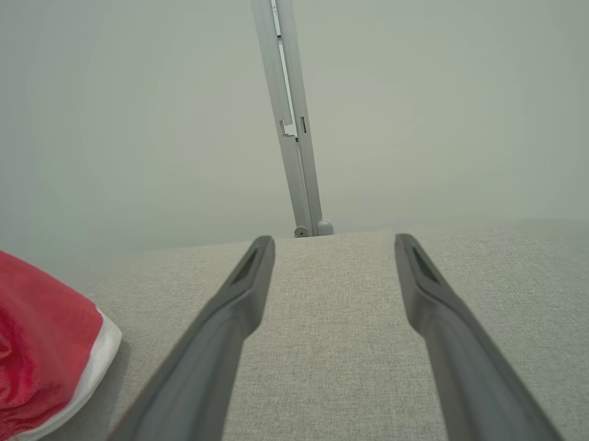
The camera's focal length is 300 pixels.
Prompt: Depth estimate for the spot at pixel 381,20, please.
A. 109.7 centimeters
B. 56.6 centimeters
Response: B

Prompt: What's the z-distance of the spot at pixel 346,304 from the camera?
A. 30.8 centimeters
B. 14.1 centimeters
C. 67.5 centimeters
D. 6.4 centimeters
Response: A

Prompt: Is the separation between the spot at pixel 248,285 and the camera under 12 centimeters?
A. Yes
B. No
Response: A

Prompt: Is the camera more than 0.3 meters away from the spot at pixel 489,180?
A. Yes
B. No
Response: A

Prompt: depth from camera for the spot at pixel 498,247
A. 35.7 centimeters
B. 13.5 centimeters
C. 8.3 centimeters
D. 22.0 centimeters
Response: A

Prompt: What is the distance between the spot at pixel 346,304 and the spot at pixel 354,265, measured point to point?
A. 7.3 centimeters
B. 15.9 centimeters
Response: A

